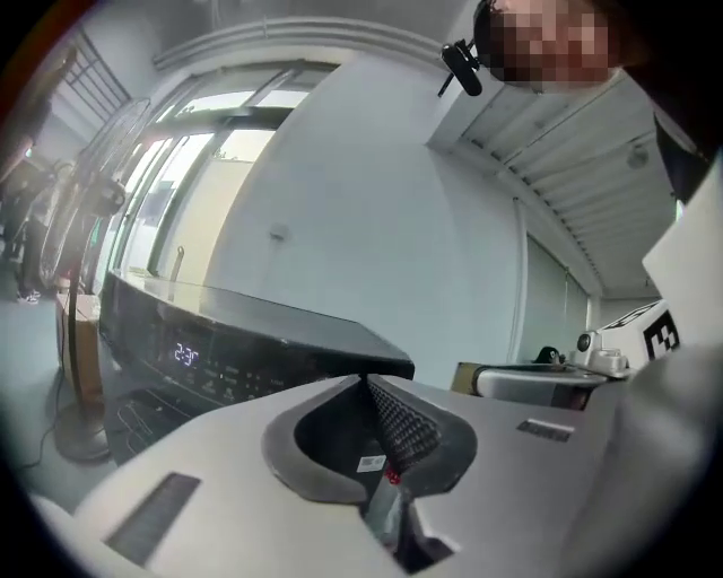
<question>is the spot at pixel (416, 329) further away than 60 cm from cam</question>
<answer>yes</answer>
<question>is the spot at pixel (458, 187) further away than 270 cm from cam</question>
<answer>no</answer>
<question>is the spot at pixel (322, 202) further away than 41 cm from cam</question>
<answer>yes</answer>
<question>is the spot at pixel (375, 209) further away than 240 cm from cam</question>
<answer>no</answer>
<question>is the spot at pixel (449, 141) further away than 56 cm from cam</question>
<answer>yes</answer>
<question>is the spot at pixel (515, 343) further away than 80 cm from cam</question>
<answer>yes</answer>
